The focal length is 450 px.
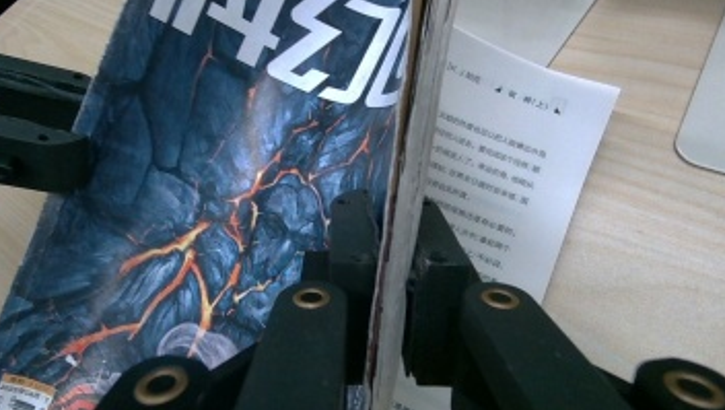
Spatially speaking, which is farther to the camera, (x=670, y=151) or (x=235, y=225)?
(x=670, y=151)

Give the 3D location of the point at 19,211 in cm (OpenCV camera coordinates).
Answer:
(-20.7, 0.4, 25.9)

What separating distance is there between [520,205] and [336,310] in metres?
0.14

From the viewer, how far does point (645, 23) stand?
220mm

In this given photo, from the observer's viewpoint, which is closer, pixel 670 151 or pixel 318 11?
pixel 318 11

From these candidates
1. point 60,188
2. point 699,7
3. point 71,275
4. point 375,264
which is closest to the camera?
point 375,264

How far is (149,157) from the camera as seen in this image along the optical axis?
0.17 meters

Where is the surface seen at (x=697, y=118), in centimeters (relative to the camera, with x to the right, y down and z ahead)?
(13.8, -3.6, 18.9)

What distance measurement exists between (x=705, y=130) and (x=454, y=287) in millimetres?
171

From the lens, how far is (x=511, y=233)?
18.3 centimetres

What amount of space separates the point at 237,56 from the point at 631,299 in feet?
0.56

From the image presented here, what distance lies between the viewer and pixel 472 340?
66 millimetres

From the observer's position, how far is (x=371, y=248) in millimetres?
82

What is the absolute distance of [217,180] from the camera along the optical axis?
0.556 feet

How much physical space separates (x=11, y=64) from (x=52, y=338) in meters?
0.10

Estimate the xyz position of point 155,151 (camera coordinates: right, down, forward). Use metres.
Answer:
(-0.080, -0.021, 0.169)

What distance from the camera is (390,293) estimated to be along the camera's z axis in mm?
79

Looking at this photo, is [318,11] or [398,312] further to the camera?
[318,11]

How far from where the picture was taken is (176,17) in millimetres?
165

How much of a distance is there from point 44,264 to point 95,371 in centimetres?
4.6

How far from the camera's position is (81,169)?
5.90 inches

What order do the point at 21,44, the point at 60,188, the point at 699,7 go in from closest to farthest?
the point at 60,188 → the point at 699,7 → the point at 21,44

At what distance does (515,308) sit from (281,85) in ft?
0.42
